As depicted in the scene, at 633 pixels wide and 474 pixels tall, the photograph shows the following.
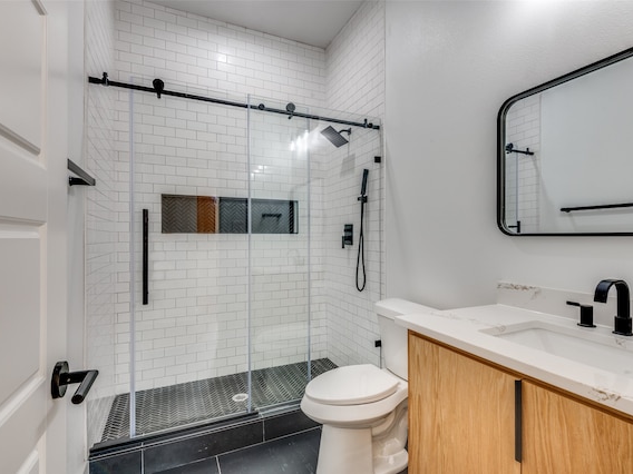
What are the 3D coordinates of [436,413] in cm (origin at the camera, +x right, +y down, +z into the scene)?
(40, 59, 109)

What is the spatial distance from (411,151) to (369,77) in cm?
86

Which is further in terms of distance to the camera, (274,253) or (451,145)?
(274,253)

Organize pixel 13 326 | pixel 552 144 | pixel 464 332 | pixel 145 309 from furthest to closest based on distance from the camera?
pixel 145 309
pixel 552 144
pixel 464 332
pixel 13 326

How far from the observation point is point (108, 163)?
7.46ft

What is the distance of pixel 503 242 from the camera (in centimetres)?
146

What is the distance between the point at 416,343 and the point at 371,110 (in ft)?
6.28

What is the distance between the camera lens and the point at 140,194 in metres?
2.56

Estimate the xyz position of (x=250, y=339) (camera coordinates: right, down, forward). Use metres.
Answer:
(-0.49, 0.77, 2.51)

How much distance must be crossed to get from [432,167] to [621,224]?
971 millimetres

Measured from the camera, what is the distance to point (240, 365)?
2.72m

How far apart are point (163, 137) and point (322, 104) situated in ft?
4.96

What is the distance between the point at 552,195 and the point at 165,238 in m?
2.50

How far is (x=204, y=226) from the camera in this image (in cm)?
272

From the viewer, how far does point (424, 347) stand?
1164 mm

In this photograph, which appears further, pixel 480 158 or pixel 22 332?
pixel 480 158

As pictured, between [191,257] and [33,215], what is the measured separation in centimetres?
211

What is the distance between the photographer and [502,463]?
864mm

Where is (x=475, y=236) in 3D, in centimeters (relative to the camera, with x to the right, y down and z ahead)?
(78, 0, 160)

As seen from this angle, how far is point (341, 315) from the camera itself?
2.80 meters

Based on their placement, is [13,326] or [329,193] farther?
[329,193]

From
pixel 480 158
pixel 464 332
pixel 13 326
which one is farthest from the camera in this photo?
pixel 480 158

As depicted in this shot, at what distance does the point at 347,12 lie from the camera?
8.86 feet
